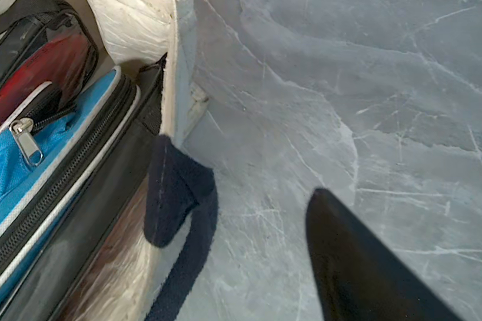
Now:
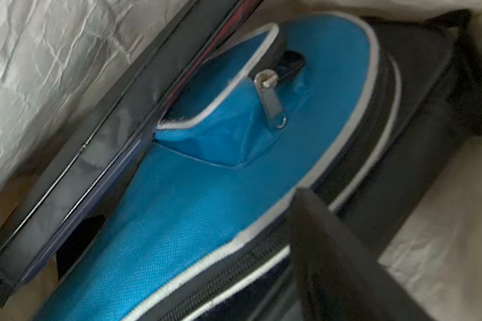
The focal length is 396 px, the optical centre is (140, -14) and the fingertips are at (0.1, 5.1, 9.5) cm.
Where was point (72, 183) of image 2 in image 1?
out of view
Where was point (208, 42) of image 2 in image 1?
out of view
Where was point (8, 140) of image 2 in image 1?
out of view
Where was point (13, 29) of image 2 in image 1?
out of view
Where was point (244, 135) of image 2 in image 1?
[1, 173]
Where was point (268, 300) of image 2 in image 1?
[9, 301]
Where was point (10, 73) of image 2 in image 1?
out of view
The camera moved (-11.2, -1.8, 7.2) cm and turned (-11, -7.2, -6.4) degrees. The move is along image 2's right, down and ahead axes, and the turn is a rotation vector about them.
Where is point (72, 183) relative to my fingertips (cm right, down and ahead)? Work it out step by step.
In image 1: out of view, so can't triangulate
Depth ≈ 21.5 cm
Right of the camera ≈ -3.7 cm
Down from the camera ≈ 10.0 cm
From the fingertips = (right, down, depth) - fingertips = (-3.7, 10.0, 21.5) - (0.1, 5.1, 9.5) = (-3.8, 4.9, 12.0) cm
If I closed now, would that point be between the fingertips? no
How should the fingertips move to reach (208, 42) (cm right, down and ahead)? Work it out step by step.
In image 1: out of view, so can't triangulate
Depth ≈ 22.1 cm
Right of the camera ≈ 3.8 cm
Down from the camera ≈ 2.9 cm
From the fingertips = (right, down, depth) - fingertips = (3.8, 2.9, 22.1) - (0.1, 5.1, 9.5) = (3.7, -2.2, 12.6) cm
If I closed now, would that point be between the fingertips? no
